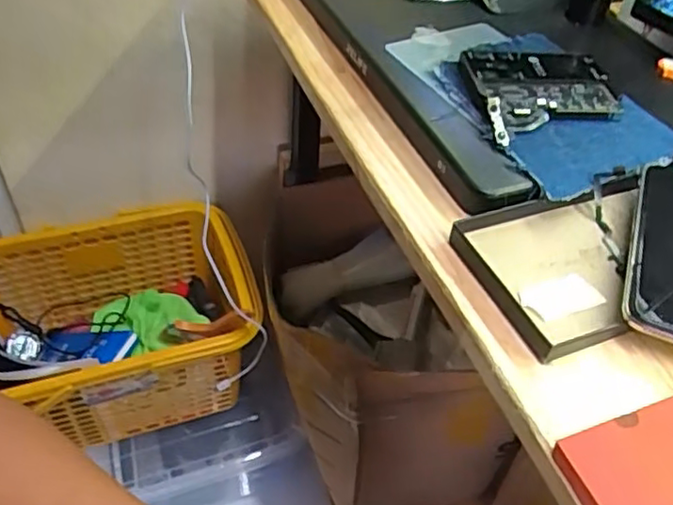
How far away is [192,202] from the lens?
86.2 centimetres

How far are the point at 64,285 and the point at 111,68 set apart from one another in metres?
0.35

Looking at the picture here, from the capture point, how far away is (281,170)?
896mm

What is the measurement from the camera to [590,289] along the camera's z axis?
365mm

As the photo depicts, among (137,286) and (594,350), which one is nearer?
(594,350)

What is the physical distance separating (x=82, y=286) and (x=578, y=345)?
76.9 centimetres

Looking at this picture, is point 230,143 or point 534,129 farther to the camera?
point 230,143

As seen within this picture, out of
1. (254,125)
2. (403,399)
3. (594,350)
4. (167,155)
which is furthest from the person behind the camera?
(254,125)

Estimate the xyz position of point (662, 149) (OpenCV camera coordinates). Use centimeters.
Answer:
(21.6, -6.8, 42.3)

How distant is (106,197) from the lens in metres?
0.82

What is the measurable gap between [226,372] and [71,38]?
43.0 centimetres

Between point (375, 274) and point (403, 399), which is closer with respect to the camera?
point (403, 399)

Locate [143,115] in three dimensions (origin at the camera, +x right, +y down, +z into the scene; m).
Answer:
(-0.221, -0.157, 0.741)

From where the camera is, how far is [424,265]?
0.38 meters

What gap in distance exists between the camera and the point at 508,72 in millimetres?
452

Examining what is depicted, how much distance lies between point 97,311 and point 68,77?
13.80 inches

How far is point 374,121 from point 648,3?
0.23 metres

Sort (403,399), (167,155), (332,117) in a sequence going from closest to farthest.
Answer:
(332,117)
(403,399)
(167,155)

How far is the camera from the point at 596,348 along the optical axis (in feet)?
1.10

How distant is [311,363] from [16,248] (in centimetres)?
41.9

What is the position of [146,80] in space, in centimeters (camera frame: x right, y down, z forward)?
(-20.6, -18.6, 70.1)

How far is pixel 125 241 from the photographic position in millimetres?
895

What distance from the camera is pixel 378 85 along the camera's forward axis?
0.49 metres
